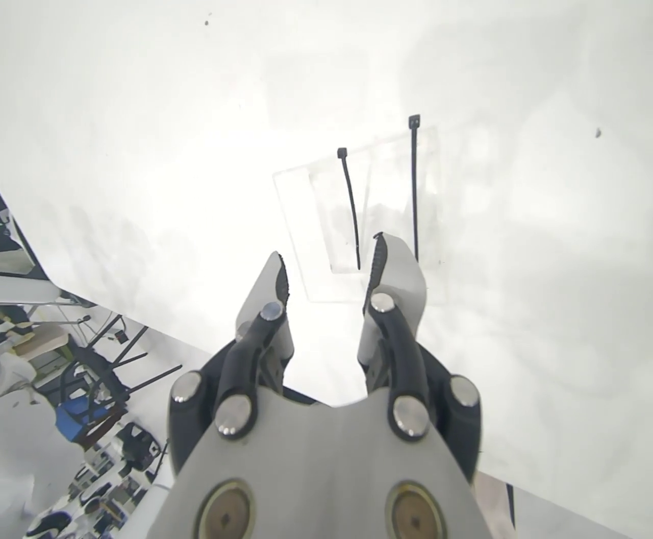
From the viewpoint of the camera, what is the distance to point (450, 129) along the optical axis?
0.426 ft

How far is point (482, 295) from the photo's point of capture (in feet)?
0.515

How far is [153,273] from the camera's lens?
1.046 feet

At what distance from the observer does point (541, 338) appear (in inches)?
6.01

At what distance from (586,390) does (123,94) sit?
0.440m

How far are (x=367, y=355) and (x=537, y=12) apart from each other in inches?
6.59

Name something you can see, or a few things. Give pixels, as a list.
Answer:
- clear rectangular plastic sheet (295,229)

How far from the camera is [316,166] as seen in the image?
0.552 ft

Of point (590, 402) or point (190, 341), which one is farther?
point (190, 341)

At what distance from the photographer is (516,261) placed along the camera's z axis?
0.464 ft

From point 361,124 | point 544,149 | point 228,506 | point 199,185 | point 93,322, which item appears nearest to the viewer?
point 228,506

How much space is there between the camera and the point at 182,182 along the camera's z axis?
0.226 m

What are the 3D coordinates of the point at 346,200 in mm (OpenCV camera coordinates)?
(2, -38, 170)

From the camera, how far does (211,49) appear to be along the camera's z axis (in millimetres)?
161

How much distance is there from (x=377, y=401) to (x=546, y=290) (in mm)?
143

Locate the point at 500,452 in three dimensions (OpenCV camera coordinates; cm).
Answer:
(13.8, 17.5, 19.9)

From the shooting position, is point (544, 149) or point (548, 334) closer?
point (544, 149)

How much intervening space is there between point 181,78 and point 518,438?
39.8 centimetres
